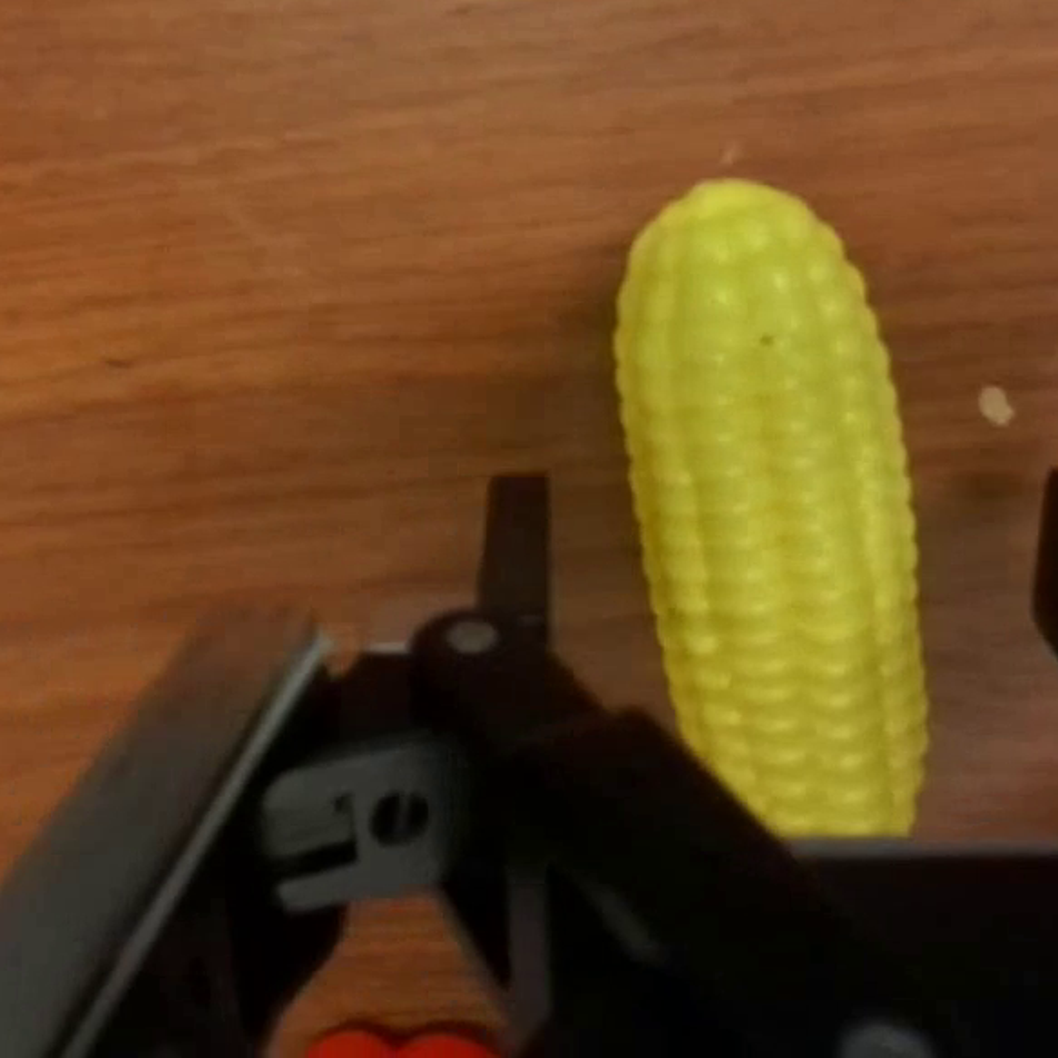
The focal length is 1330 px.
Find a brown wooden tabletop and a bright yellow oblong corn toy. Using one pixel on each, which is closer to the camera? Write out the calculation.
Brown wooden tabletop: pixel (138, 204), depth ≈ 18.5 cm
Bright yellow oblong corn toy: pixel (775, 478), depth ≈ 16.5 cm
Comparison: 16.5 < 18.5
Closer to the camera: bright yellow oblong corn toy
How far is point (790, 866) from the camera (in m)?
0.087
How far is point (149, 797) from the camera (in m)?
0.100
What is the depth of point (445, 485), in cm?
19.3
